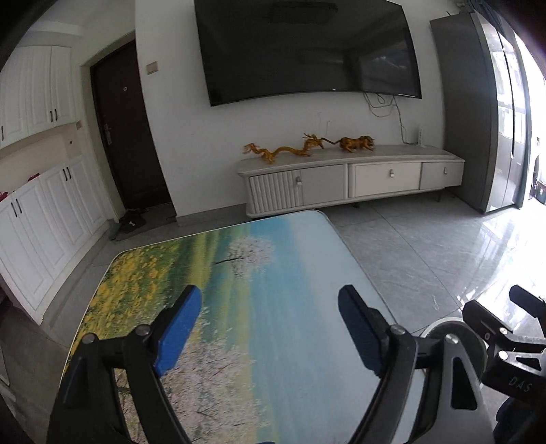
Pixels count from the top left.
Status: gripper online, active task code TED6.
**which of pixel (245, 303) and pixel (344, 250) does the camera see from farther away**
pixel (344, 250)

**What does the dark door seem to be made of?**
The dark door looks like it is made of wood.

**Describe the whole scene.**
A table with a colorful painted-looking top fills the middle of a room with a grey tiled floor. Behind it, a large screen hangs on a white wall above a low cabinet holding golden-brown dragon-like figures. White cabinets and a dark door are on the left, a tall grey appliance stands on the right, and black gripper parts show at the bottom.

**What's the depth of the spot at (280, 307) in this frame?**
28.9 cm

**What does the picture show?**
It shows a home interior seen past black gripper parts, with a colorful tabletop in front of a wall-mounted screen and a low cabinet.

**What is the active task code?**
The active task code is TED6.

